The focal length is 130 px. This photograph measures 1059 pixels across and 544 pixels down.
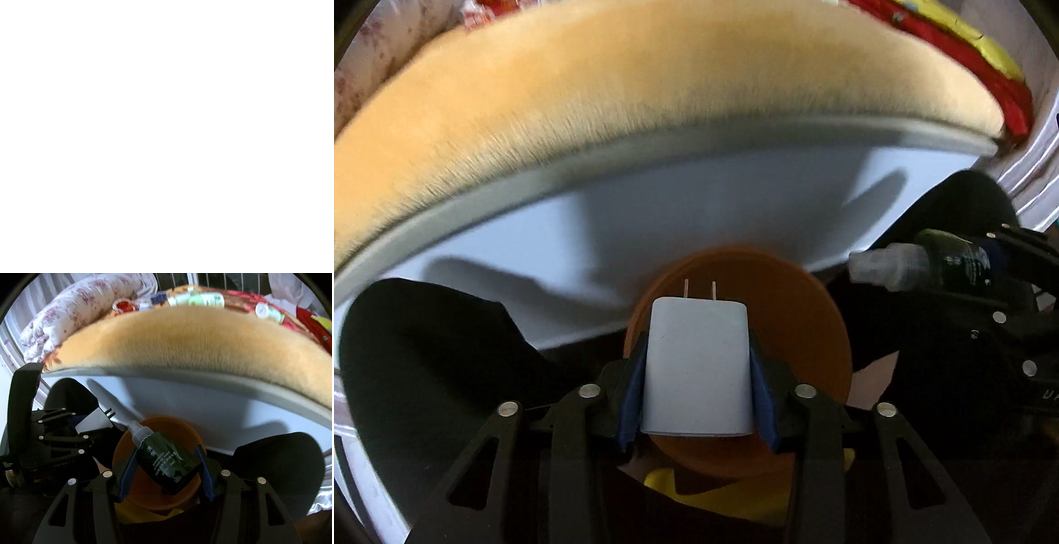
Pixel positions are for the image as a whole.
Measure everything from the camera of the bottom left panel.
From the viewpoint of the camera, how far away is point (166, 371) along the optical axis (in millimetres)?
164

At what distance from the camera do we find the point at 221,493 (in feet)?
0.199

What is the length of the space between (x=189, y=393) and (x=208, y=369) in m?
0.094

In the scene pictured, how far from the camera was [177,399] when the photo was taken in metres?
0.258

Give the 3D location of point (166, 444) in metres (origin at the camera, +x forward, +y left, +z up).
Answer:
(0.095, 0.001, -0.020)

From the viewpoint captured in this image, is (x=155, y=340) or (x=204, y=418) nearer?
(x=155, y=340)

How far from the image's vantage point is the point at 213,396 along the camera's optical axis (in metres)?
0.205

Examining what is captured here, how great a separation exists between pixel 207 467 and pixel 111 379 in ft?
0.945

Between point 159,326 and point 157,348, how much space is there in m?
0.029

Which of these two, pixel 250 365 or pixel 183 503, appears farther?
pixel 183 503

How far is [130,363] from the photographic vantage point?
167mm

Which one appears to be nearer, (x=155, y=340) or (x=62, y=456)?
(x=62, y=456)

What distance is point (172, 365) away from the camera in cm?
15.0

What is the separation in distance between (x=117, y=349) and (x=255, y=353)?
7.09 inches

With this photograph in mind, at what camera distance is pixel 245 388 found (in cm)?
13.9

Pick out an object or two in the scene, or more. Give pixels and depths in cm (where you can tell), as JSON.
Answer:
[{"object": "plug", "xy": [93, 422], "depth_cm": 16.9}, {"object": "tan plush blanket", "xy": [186, 342], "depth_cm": 12.1}, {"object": "floral quilt", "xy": [68, 312]}, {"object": "dark green bottle", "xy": [168, 460], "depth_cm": 8.7}]

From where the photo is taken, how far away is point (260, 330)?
0.287 ft

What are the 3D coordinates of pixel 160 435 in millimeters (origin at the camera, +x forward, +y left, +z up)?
(101, 5, -14)
